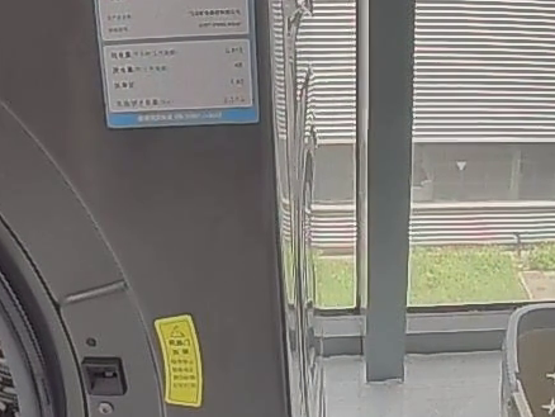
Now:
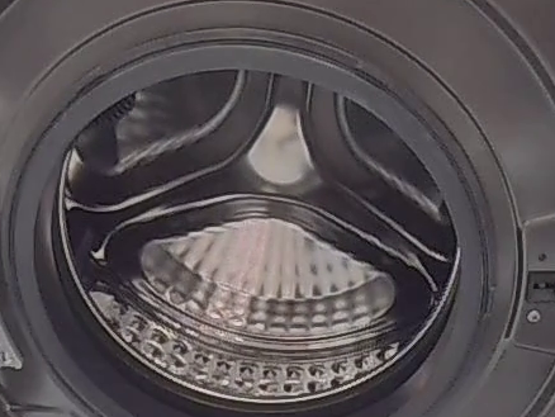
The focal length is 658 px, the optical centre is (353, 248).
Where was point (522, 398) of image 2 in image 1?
out of view
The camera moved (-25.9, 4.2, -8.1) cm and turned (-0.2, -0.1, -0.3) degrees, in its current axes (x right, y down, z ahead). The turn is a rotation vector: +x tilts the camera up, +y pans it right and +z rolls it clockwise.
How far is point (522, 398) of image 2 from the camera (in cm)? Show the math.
Same point in image 1: out of view, so can't triangulate
Depth ≈ 45.8 cm
